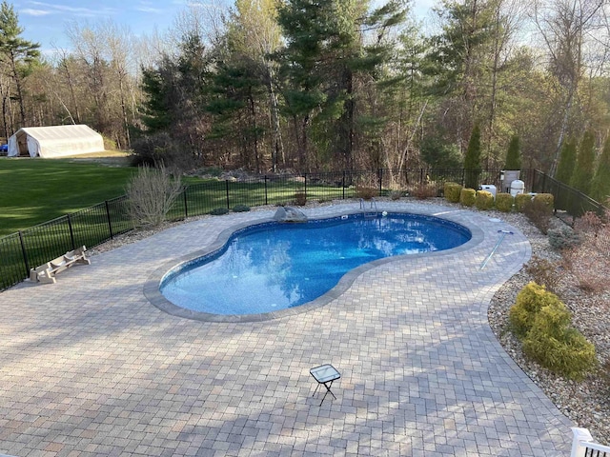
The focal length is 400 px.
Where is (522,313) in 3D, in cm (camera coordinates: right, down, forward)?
(342, 134, 635)

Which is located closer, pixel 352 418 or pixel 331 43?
pixel 352 418

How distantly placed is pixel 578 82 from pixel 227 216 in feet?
63.0

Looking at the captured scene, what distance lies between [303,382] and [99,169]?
21.6 meters

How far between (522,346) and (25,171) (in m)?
24.9

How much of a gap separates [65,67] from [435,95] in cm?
3834

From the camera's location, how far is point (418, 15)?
901 inches

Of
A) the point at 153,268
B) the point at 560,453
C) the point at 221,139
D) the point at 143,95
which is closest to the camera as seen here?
the point at 560,453

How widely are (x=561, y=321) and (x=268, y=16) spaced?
86.7ft

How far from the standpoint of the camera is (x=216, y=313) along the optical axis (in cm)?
814

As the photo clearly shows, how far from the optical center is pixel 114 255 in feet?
34.7

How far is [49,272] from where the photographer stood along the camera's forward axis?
29.1 feet

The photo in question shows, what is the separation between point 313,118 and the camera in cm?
2497

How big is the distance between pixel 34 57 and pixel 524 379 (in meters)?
46.7

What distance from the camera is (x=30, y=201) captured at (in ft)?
51.1

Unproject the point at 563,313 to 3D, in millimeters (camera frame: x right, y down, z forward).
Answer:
(3725, 1228, 5824)

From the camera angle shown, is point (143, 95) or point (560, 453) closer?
point (560, 453)

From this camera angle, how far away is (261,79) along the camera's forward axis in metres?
25.8

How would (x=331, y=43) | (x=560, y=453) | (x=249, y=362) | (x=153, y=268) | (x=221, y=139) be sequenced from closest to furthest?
1. (x=560, y=453)
2. (x=249, y=362)
3. (x=153, y=268)
4. (x=331, y=43)
5. (x=221, y=139)

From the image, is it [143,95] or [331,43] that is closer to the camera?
[331,43]

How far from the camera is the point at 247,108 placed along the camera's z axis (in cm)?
2795

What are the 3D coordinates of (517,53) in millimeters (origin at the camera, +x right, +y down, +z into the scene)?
(11523, -9504, 21984)

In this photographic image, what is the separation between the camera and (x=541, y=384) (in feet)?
17.3
